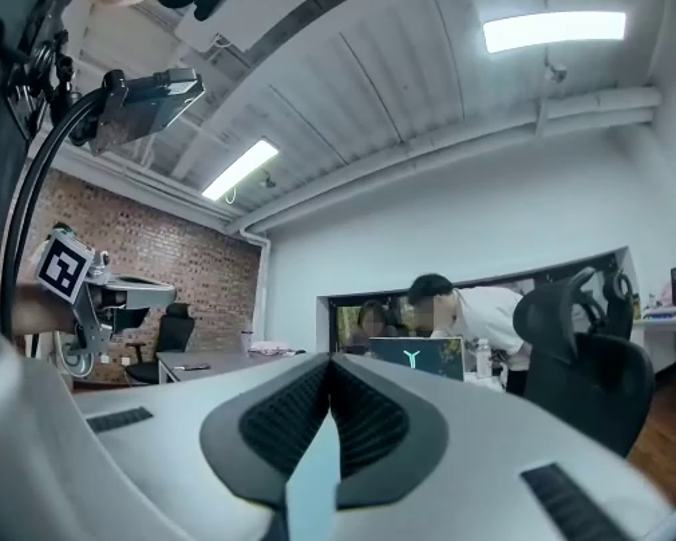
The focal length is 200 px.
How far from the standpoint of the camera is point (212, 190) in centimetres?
173.6

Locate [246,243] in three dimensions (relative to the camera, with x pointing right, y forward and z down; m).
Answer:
(-1.481, 3.086, -0.430)

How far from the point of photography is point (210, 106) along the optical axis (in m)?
1.275

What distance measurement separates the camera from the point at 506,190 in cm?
153.9

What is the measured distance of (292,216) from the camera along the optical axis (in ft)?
7.948

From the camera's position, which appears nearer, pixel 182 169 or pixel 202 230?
pixel 182 169

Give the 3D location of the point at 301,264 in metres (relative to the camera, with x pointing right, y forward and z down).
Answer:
(-0.494, 2.734, -0.079)

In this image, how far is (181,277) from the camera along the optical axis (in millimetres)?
2191

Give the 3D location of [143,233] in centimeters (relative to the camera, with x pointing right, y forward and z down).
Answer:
(-230.7, 180.5, -38.4)

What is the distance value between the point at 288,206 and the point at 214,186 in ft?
2.730

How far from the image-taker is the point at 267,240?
9.483ft

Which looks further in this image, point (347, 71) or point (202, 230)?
point (202, 230)

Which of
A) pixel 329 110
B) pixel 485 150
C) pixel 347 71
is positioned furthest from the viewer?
pixel 329 110

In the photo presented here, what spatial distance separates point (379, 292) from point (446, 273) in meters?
0.702

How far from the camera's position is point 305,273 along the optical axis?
8.743 feet

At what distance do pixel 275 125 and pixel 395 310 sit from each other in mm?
2294

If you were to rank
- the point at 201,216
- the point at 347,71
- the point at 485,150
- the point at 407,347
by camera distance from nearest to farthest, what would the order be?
the point at 407,347, the point at 347,71, the point at 485,150, the point at 201,216

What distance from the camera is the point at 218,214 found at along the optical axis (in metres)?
2.501

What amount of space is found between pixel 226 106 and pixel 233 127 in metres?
0.502

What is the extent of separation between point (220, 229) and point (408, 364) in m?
2.961

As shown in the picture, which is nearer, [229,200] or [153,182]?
[153,182]

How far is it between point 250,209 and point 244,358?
2.352m

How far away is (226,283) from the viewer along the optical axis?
2729mm
